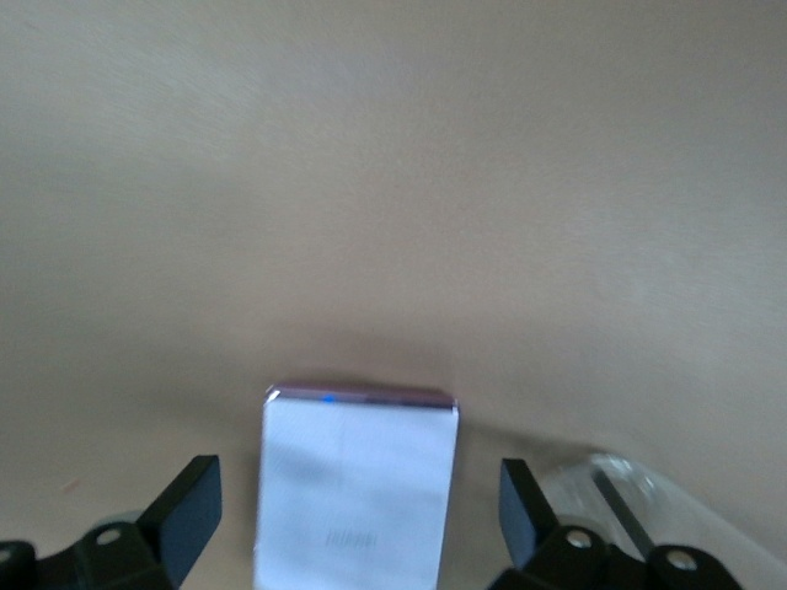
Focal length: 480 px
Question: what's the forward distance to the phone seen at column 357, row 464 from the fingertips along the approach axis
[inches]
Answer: 0.7 in

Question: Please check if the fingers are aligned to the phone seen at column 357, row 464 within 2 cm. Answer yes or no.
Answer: Yes

